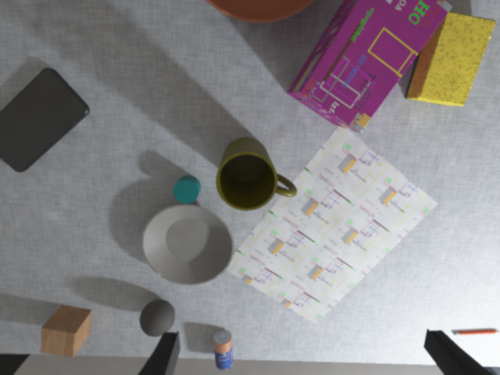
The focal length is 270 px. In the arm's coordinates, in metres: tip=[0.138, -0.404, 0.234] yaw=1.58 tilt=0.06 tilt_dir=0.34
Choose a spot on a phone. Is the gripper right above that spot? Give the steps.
Phone: at (38, 119)
Going straight down, the gripper lands at: (258, 162)
Offset right in the image ≈ -0.299 m
Offset up in the image ≈ 0.064 m
Image right, in the arm's axes = (cos(yaw), sin(yaw)) = (cos(1.58), sin(1.58)) = (-0.009, 1.000)
Image up, in the arm's axes = (-sin(yaw), cos(yaw)) = (-1.000, -0.009)
Move = offset right × image right + offset up × image up = -0.299 × (-0.009, 1.000) + 0.064 × (-1.000, -0.009) = (-0.061, -0.300) m
New position = tip + move = (0.138, -0.404) + (-0.061, -0.300) = (0.077, -0.704) m
Distance to move = √((-0.061)² + (-0.300)²) = 0.306 m
Lined up (within 0.02 m)? 0.306 ≥ 0.02, so no
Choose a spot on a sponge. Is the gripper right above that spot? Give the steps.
Sponge: at (450, 60)
Going straight down, the gripper lands at: (258, 162)
Offset right in the image ≈ 0.231 m
Offset up in the image ≈ 0.135 m
Image right, in the arm's axes = (cos(yaw), sin(yaw)) = (cos(1.58), sin(1.58)) = (-0.009, 1.000)
Image up, in the arm's axes = (-sin(yaw), cos(yaw)) = (-1.000, -0.009)
Move = offset right × image right + offset up × image up = 0.231 × (-0.009, 1.000) + 0.135 × (-1.000, -0.009) = (-0.137, 0.230) m
New position = tip + move = (0.138, -0.404) + (-0.137, 0.230) = (0.001, -0.174) m
Distance to move = √((-0.137)² + 0.230²) = 0.268 m
Lined up (within 0.02 m)? 0.268 ≥ 0.02, so no
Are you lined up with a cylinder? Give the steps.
Cylinder: at (187, 189)
Going straight down, the gripper lands at: (258, 162)
Offset right in the image ≈ -0.103 m
Offset up in the image ≈ -0.033 m
Image right, in the arm's axes = (cos(yaw), sin(yaw)) = (cos(1.58), sin(1.58)) = (-0.009, 1.000)
Image up, in the arm's axes = (-sin(yaw), cos(yaw)) = (-1.000, -0.009)
Move = offset right × image right + offset up × image up = -0.103 × (-0.009, 1.000) + (-0.033) × (-1.000, -0.009) = (0.034, -0.103) m
New position = tip + move = (0.138, -0.404) + (0.034, -0.103) = (0.172, -0.507) m
Distance to move = √(0.034² + (-0.103)²) = 0.108 m
Lined up (within 0.02 m)? 0.108 ≥ 0.02, so no
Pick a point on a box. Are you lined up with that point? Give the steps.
Box: at (364, 57)
Going straight down, the gripper lands at: (258, 162)
Offset right in the image ≈ 0.099 m
Offset up in the image ≈ 0.131 m
Image right, in the arm's axes = (cos(yaw), sin(yaw)) = (cos(1.58), sin(1.58)) = (-0.009, 1.000)
Image up, in the arm's axes = (-sin(yaw), cos(yaw)) = (-1.000, -0.009)
Move = offset right × image right + offset up × image up = 0.099 × (-0.009, 1.000) + 0.131 × (-1.000, -0.009) = (-0.132, 0.098) m
New position = tip + move = (0.138, -0.404) + (-0.132, 0.098) = (0.006, -0.306) m
Distance to move = √((-0.132)² + 0.098²) = 0.164 m
Lined up (within 0.02 m)? 0.164 ≥ 0.02, so no
